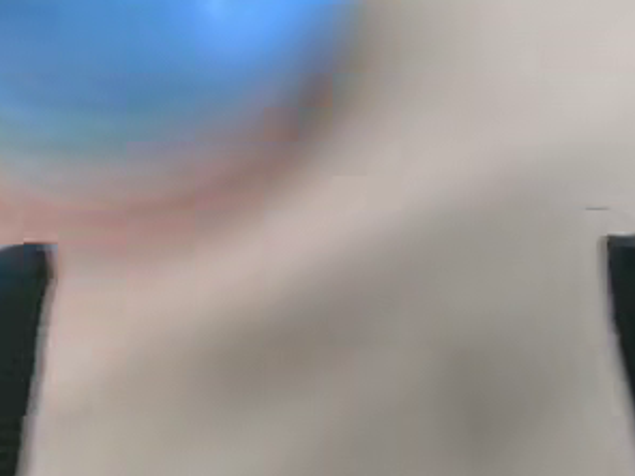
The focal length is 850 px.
(1) camera to the point at column 9, row 269 distance pls
Solution: 0.087 m.
(2) Is the separation between the point at column 239, row 251 and the camera under 0.1 m? Write 1 for yes and 0 for no.
Solution: 0
(3) Given 0.4 m, is the point at column 290, row 234 nearer the camera than that? Write 1 for yes and 0 for no.
Solution: 1
(4) How much distance separates the camera from the point at column 464, row 198?
Solution: 0.253 m.
(5) Next, the distance between the point at column 290, row 234 and the point at column 9, row 269.
Solution: 0.152 m.
(6) Estimate the true distance between the point at column 464, row 198 and the point at column 239, row 251.
Solution: 0.070 m.
